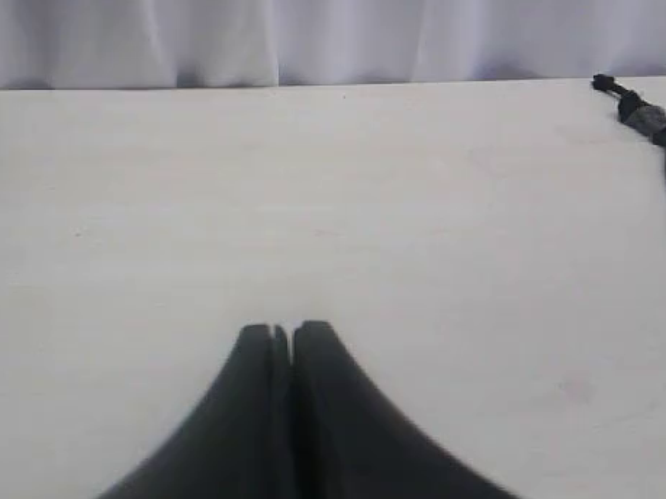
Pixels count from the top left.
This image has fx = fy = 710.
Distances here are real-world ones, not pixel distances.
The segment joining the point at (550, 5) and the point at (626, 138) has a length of 6 inches.
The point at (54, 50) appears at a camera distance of 24 inches.
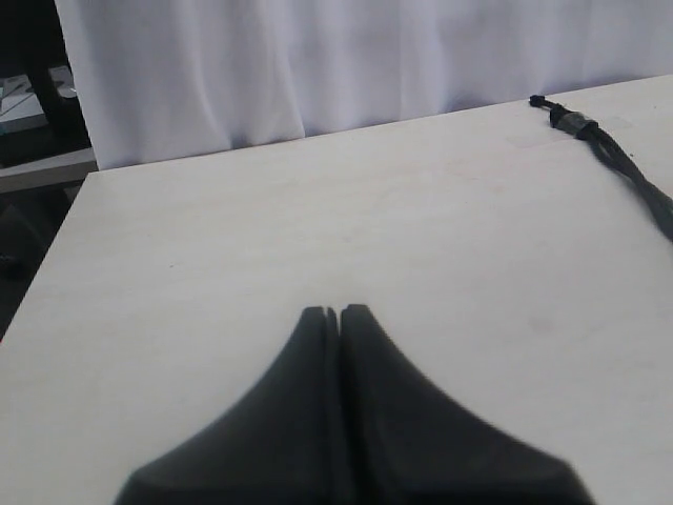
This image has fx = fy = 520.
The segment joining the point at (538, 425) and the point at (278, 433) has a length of 11 inches.
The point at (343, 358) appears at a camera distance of 4 inches.
